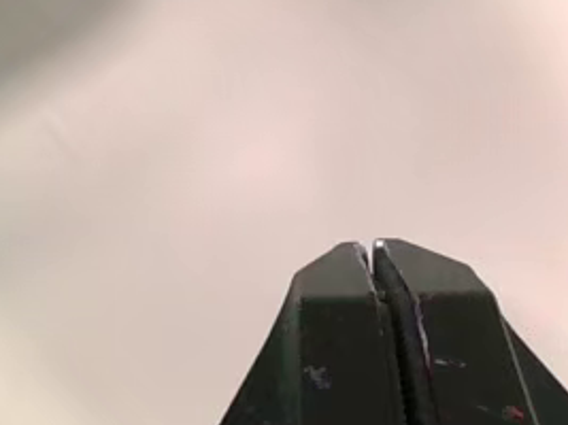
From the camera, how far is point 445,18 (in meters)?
0.13

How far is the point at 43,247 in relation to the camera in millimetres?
112

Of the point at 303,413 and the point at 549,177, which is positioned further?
the point at 549,177

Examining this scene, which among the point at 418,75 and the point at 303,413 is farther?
the point at 418,75

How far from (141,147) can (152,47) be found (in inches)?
0.58

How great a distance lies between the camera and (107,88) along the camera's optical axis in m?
0.12

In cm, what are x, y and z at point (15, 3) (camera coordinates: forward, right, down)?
(11.6, -3.7, -2.9)

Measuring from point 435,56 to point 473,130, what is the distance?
0.01m

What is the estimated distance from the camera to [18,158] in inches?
4.48

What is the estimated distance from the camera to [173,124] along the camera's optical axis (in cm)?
11.8

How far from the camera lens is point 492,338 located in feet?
0.23

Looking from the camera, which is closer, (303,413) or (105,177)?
(303,413)

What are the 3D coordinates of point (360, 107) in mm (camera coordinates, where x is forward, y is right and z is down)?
(123, 11, -16)

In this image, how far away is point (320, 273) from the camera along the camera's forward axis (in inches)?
3.25

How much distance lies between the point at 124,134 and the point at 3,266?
0.02 meters

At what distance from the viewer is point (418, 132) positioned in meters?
0.12

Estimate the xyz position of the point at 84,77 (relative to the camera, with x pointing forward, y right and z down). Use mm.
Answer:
(117, -28, -19)

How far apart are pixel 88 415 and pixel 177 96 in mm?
45

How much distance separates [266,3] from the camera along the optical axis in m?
0.12

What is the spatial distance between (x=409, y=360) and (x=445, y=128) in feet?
0.20

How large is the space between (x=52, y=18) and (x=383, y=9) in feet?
0.16
